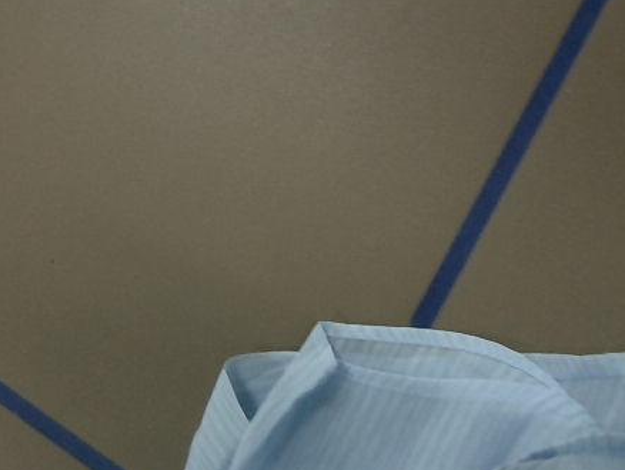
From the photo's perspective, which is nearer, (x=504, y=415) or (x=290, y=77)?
(x=504, y=415)

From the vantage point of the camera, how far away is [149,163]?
355 millimetres

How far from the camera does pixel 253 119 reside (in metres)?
0.34

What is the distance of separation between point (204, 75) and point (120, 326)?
139mm

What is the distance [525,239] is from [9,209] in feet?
0.91

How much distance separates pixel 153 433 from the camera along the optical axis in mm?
336

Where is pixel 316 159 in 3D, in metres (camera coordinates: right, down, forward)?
(0.002, -0.037, 0.326)

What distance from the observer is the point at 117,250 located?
1.164 feet

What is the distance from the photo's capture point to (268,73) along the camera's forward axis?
339 millimetres

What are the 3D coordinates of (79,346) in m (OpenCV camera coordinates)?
(-0.123, 0.059, 0.355)

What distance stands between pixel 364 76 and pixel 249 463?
19.2cm

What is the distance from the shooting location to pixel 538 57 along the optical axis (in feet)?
0.98

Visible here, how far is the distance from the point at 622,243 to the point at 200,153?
209 mm

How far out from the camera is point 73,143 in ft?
1.21

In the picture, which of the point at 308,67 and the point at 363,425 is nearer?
the point at 363,425

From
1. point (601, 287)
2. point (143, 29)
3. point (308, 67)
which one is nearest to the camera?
point (601, 287)

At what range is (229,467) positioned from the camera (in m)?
0.31

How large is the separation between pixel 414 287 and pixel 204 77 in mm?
156

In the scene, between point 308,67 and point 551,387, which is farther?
point 308,67

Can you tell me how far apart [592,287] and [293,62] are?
0.18 meters

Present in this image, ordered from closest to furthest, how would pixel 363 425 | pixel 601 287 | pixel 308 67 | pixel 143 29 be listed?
pixel 601 287 < pixel 363 425 < pixel 308 67 < pixel 143 29

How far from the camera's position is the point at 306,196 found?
1.069 ft

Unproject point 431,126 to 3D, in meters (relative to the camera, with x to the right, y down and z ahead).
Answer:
(0.056, -0.051, 0.307)
